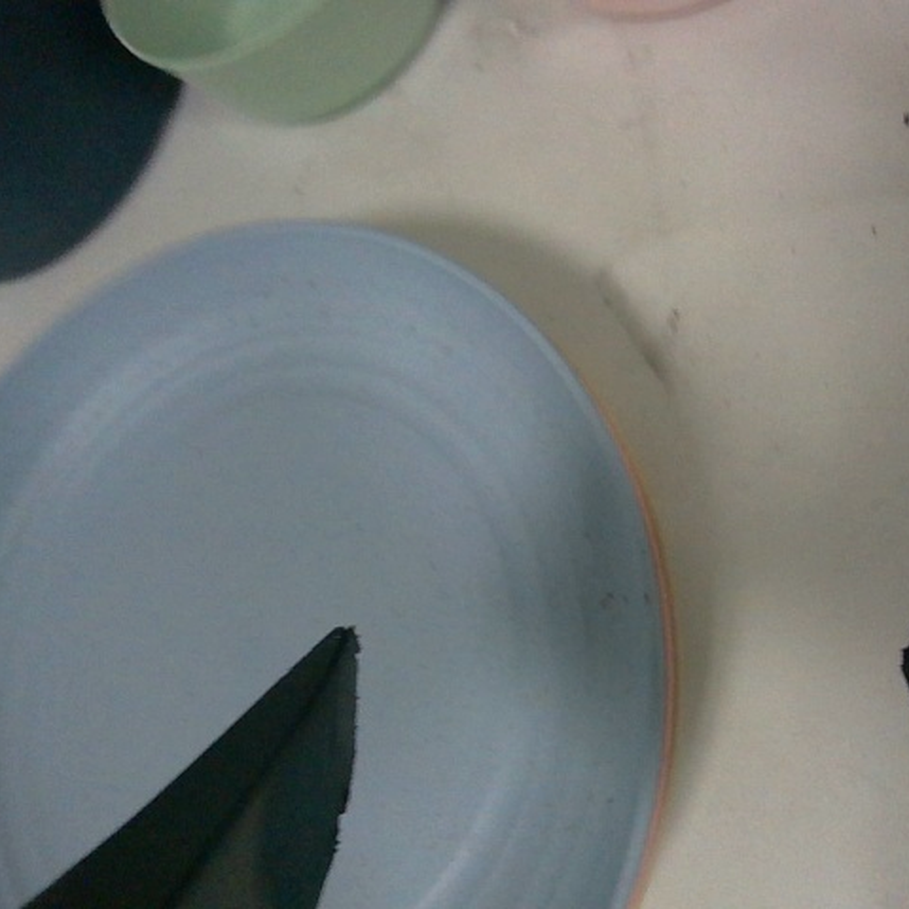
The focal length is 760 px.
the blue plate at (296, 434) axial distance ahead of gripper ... 12 centimeters.
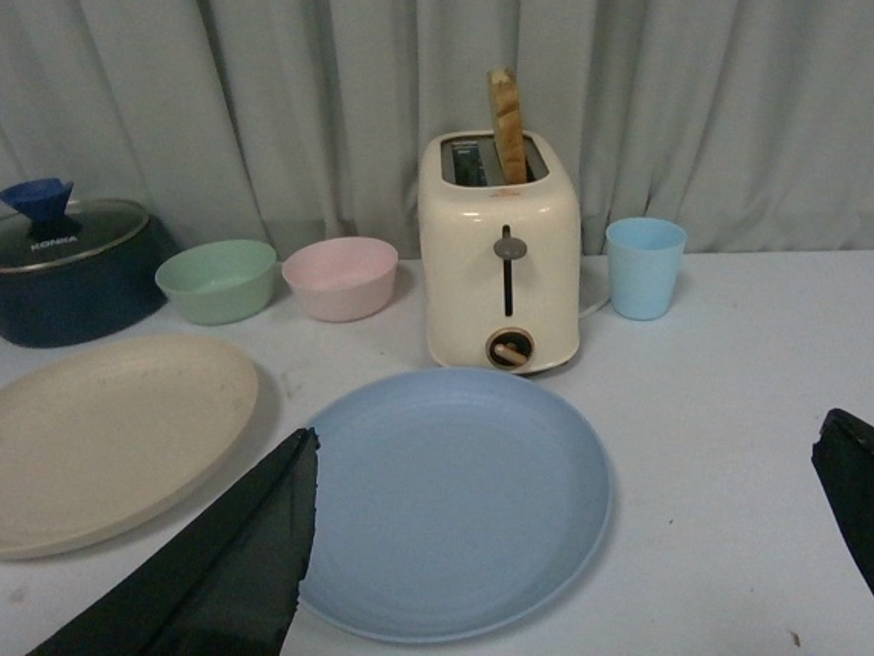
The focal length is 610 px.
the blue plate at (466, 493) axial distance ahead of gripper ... 22 centimeters.
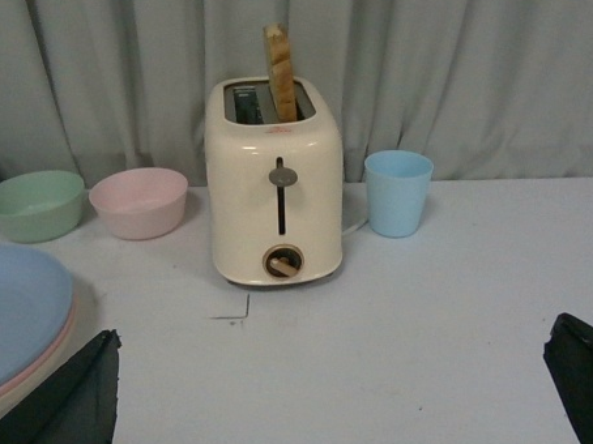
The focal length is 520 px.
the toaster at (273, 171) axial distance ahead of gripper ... 32 centimeters.
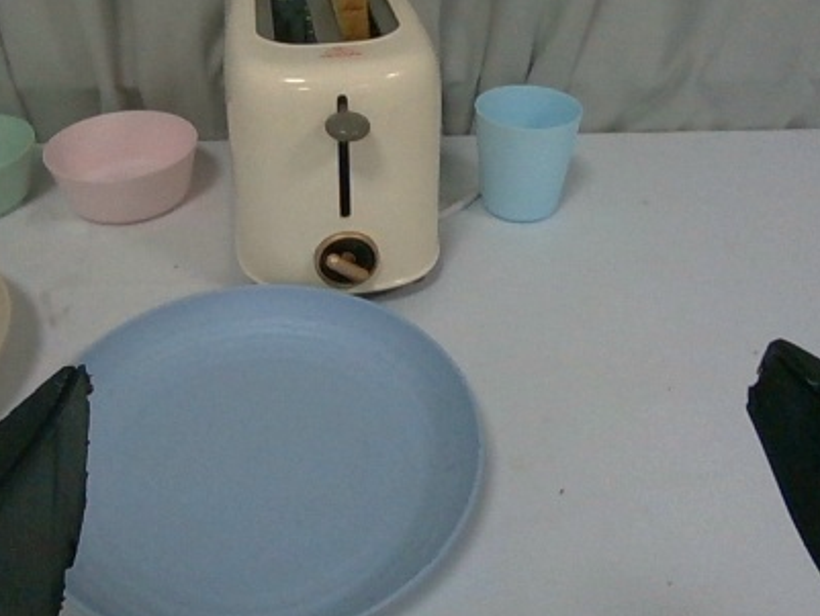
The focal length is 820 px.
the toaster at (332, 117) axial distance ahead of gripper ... 33 centimeters.
